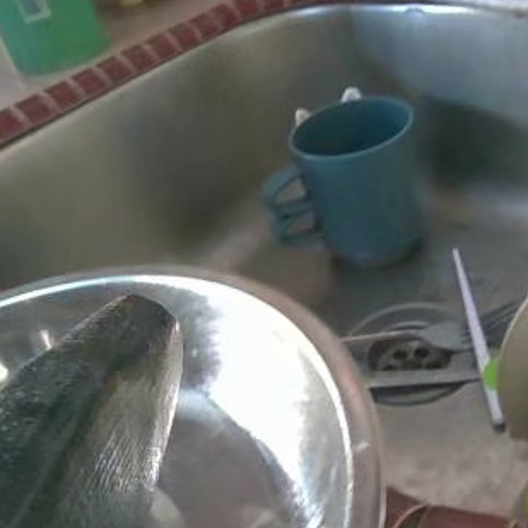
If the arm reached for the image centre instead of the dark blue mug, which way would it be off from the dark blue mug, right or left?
left
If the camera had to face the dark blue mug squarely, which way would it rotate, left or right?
right
